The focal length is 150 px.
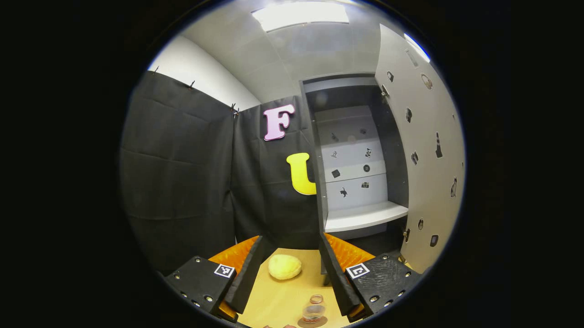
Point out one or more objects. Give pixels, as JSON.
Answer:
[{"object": "coaster", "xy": [322, 321]}]

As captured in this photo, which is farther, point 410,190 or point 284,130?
point 284,130

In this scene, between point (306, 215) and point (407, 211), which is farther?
point (306, 215)

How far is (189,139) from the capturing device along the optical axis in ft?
2.85

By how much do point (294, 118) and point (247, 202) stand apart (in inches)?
32.64

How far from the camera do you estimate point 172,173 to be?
0.71 m

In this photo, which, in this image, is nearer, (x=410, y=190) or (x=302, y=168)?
(x=410, y=190)

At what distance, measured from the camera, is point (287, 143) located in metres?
1.06

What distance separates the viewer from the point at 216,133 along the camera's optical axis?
111.6cm

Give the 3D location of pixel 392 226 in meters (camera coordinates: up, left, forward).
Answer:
(-0.376, -0.566, 0.588)

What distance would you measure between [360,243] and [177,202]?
111.4 cm

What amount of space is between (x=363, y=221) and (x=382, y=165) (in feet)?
1.38

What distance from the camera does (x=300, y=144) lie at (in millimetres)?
1023

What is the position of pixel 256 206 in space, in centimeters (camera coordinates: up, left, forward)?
(-34.2, 25.6, 103.6)

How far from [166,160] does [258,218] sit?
2.657 feet

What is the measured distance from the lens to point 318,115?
2.507 ft

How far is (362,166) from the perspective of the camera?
2.317 ft

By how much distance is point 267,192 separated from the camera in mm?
1028
